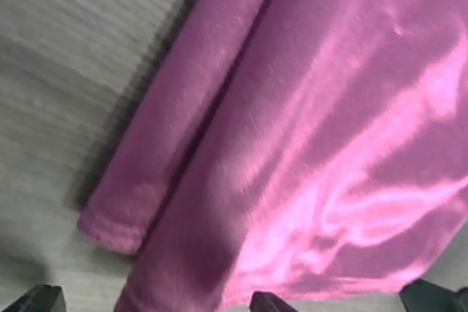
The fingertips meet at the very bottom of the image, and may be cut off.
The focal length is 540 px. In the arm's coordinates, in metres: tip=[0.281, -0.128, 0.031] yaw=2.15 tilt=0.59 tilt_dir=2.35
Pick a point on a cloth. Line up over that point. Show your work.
Cloth: pixel (375, 50)
Going straight down, the gripper lands at: (150, 292)
Error right in the picture ≈ 0.093 m
Error up in the picture ≈ 0.042 m
Picture right, in the arm's axes = (cos(yaw), sin(yaw)) = (cos(2.15), sin(2.15)) = (-0.547, 0.837)
Picture up, in the arm's axes = (-sin(yaw), cos(yaw)) = (-0.837, -0.547)
Move = error right · picture right + error up · picture up = 0.093 · (-0.547, 0.837) + 0.042 · (-0.837, -0.547) = (-0.086, 0.055) m
Goal = tip + move = (0.281, -0.128) + (-0.086, 0.055) = (0.195, -0.073) m
Distance to move = √((-0.086)² + 0.055²) = 0.102 m
Lined up before moving (within 0.02 m)? 0.102 ≥ 0.02, so no
